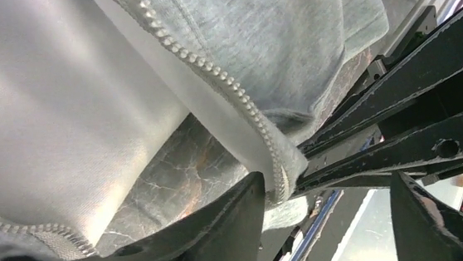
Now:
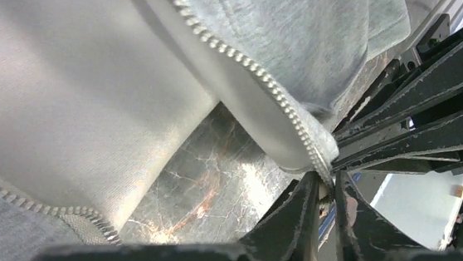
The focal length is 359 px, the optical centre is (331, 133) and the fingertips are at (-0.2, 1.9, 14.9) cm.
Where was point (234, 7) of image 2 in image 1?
[198, 22]
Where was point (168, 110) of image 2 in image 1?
[135, 125]
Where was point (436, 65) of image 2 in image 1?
[386, 77]
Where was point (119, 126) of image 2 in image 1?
[86, 144]
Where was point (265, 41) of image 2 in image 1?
[233, 52]
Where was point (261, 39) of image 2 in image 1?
[229, 50]
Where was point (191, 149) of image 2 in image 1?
[168, 159]
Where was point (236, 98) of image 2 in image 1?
[204, 112]
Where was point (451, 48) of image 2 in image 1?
[401, 60]
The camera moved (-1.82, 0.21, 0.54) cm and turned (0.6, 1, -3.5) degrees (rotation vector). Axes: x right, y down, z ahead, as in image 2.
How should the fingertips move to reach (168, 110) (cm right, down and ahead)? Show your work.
Match in image 1: (135, 125)
Lens distortion: small
Without the rotation = (135, 125) rotated by (-0.6, -1, 3.5) degrees = (128, 116)
Shift in x = 128 − 168 = -40 px
Pixels from centre = 128 − 331 = -203 px
Depth = (focal length × move right − pixels from centre × move ahead) / shift = (359 × (-1.82) − (-203) × 0.54) / (-40) = (-653.38 − (-109.62)) / (-40) = -543.76 / (-40) = 13.6 cm
Right of the camera = (x − centre x) × depth / focal length = (168 − 331) × 13.6 / 359 = -6.2 cm
Down from the camera = (y − centre y) × depth / focal length = (110 − 133) × 13.6 / 359 = -0.9 cm
From the fingertips = (right, down, depth) − fingertips = (-6.2, -0.9, 13.6) − (-0.2, 1.9, 14.9) = (-6.0, -2.8, -1.3) cm
Would the fingertips close on that exact spot? no
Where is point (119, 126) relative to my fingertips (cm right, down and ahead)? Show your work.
Match in image 1: (86, 144)
Lens distortion: small
Without the rotation = (86, 144) rotated by (-0.6, -1, 3.5) degrees = (76, 133)
Shift in x = 76 − 119 = -43 px
Pixels from centre = 76 − 331 = -255 px
Depth = (focal length × move right − pixels from centre × move ahead) / shift = (359 × (-1.82) − (-255) × 0.54) / (-43) = (-653.38 − (-137.7)) / (-43) = -515.68 / (-43) = 12.0 cm
Right of the camera = (x − centre x) × depth / focal length = (119 − 331) × 12.0 / 359 = -7.1 cm
Down from the camera = (y − centre y) × depth / focal length = (126 − 133) × 12.0 / 359 = -0.2 cm
From the fingertips = (right, down, depth) − fingertips = (-7.1, -0.2, 12.0) − (-0.2, 1.9, 14.9) = (-6.9, -2.1, -2.9) cm
Would the fingertips close on that exact spot? no
